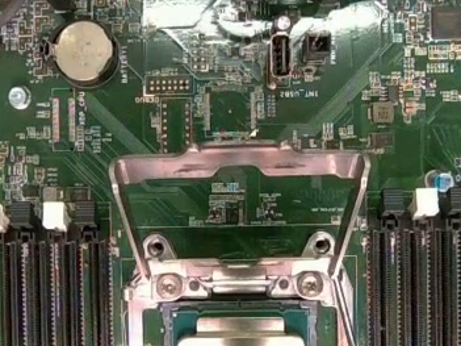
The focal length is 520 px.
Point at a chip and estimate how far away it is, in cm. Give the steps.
Position in the image: (448, 26)
Endpoints: (448, 5), (448, 40)
Size in pixels = 40 - 5 = 35 px
Physical size ~ 1.2 cm
Depth = focal length * physical size / size in pixels = 520 * 1.2 / 35 = 17.8 cm
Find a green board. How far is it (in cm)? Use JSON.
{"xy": [424, 86], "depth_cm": 17.4}
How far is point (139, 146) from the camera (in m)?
0.177
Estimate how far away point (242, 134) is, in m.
0.176
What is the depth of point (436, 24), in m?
0.174
